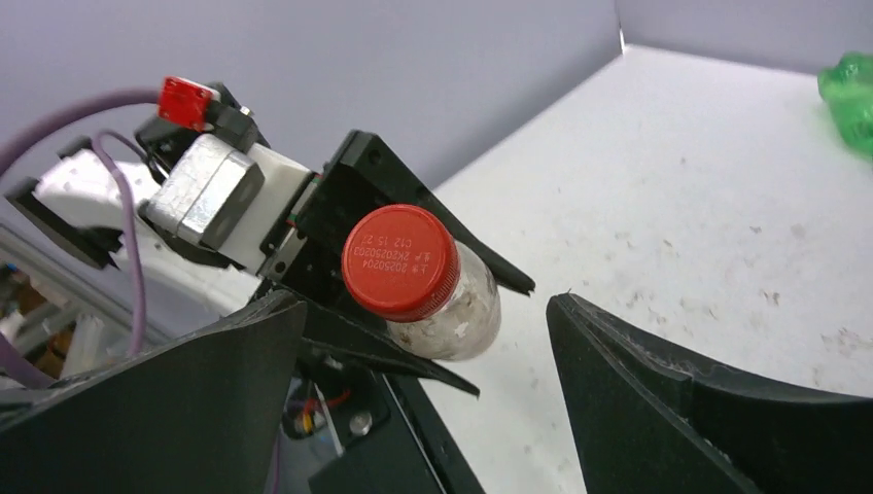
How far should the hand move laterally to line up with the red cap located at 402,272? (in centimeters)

Probably 0.7 centimetres to the left.

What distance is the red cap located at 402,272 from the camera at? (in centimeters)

The depth is 14.0 centimetres.

